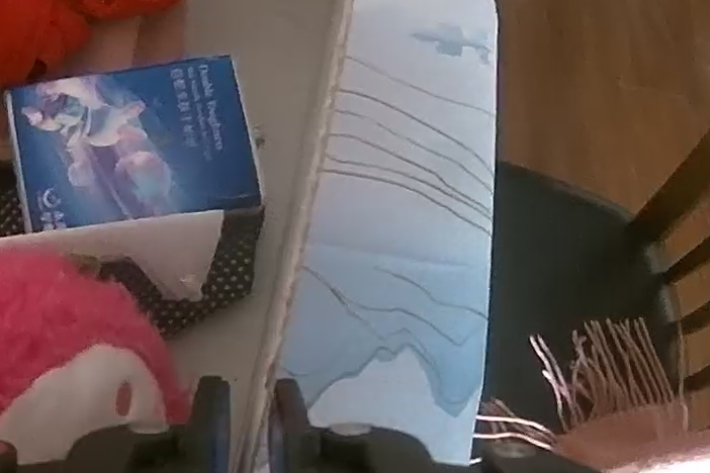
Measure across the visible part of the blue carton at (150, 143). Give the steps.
True size ≈ 7.4 cm
Edges: (14, 160), (249, 131)
Size in pixels = √((249 − 14)² + (160 − 131)²) = 237 px
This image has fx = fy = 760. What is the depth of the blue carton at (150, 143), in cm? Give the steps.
Distance from the camera = focal length × true size / size in pixels = 760 × 7.4 / 237 = 23.7 cm
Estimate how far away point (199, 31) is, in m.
0.307
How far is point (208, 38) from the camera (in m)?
0.305
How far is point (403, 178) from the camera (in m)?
0.281
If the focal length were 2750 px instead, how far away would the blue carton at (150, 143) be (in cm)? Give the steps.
Distance from the camera = focal length × true size / size in pixels = 2750 × 7.4 / 237 = 85.9 cm
